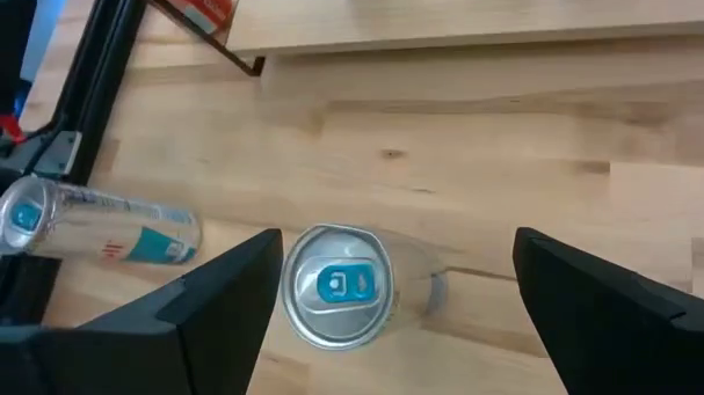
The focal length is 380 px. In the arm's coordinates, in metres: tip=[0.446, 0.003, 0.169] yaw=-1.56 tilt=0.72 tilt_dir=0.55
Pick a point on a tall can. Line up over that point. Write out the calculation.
Tall can: pixel (65, 220)
Spot straight below the gripper: (485, 265)
Offset right in the image ≈ -0.248 m
Offset up in the image ≈ 0.026 m
Image right, in the arm's axes = (cos(yaw), sin(yaw)) = (cos(-1.56), sin(-1.56)) = (0.011, -1.000)
Image up, in the arm's axes = (-sin(yaw), cos(yaw)) = (1.000, 0.011)
Move = offset right × image right + offset up × image up = -0.248 × (0.011, -1.000) + 0.026 × (1.000, 0.011) = (0.023, 0.248) m
Target = tip + move = (0.446, 0.003) + (0.023, 0.248) = (0.469, 0.251) m
Distance to move = √(0.023² + 0.248²) = 0.249 m
Already lined up (within 0.02 m)? 0.249 ≥ 0.02, so no
